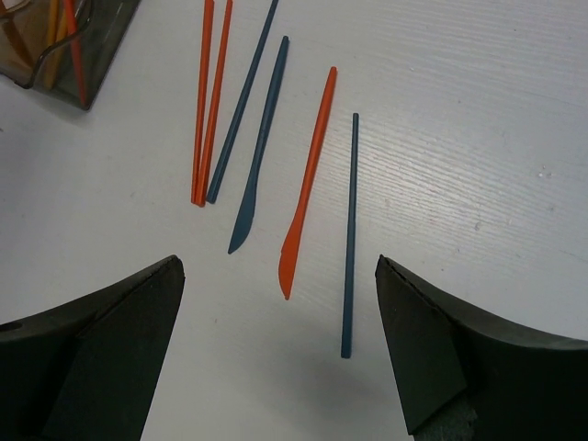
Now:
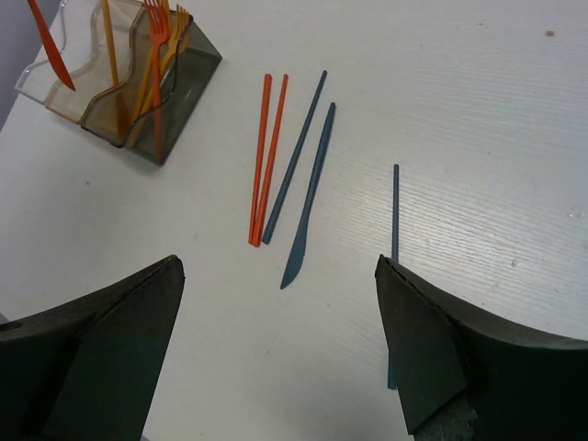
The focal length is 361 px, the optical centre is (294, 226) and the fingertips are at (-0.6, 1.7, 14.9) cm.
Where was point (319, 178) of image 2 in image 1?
[269, 127]
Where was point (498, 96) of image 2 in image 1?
[473, 33]
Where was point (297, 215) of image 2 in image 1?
[245, 171]
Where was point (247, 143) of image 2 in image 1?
[187, 84]
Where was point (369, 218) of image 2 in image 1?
[325, 175]
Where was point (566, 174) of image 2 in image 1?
[539, 128]
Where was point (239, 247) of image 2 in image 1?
[181, 207]
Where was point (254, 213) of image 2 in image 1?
[197, 168]
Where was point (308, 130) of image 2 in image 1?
[257, 68]
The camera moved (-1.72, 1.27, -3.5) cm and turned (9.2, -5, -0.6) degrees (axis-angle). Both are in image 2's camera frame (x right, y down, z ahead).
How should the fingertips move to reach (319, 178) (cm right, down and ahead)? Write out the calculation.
Match in image 1: (269, 127)
Lens distortion: small
With the camera's turn undone = (269, 127) rotated by (-9.2, 5, 0.6) degrees = (302, 187)
Shift in x = 302 - 319 = -17 px
Pixels from centre = 302 - 294 = 8 px
Depth = (focal length * move right - pixels from centre * move ahead) / shift = (361 * (-1.72) - 8 * (-3.5)) / (-17) = (-620.92 - (-28)) / (-17) = -592.92 / (-17) = 34.9 cm
Right of the camera = (x - centre x) * depth / focal length = (319 - 294) * 34.9 / 361 = 2.4 cm
Down from the camera = (y - centre y) * depth / focal length = (178 - 226) * 34.9 / 361 = -4.6 cm
From the fingertips = (right, down, depth) - fingertips = (2.4, -4.6, 34.9) - (-0.6, 1.7, 14.9) = (3.0, -6.3, 20.0) cm
Would the fingertips close on that exact spot? no
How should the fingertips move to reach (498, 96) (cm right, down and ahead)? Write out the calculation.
Match in image 1: (473, 33)
Lens distortion: small
With the camera's turn undone = (473, 33) rotated by (-9.2, 5, 0.6) degrees = (502, 97)
Shift in x = 502 - 498 = 4 px, too small to triangulate
Depth: about 30.2 cm
Right of the camera: about 17.3 cm
Down from the camera: about -11.0 cm
From the fingertips = (right, down, depth) - fingertips = (17.3, -11.0, 30.2) - (-0.6, 1.7, 14.9) = (17.9, -12.7, 15.3) cm
Would the fingertips close on that exact spot? no
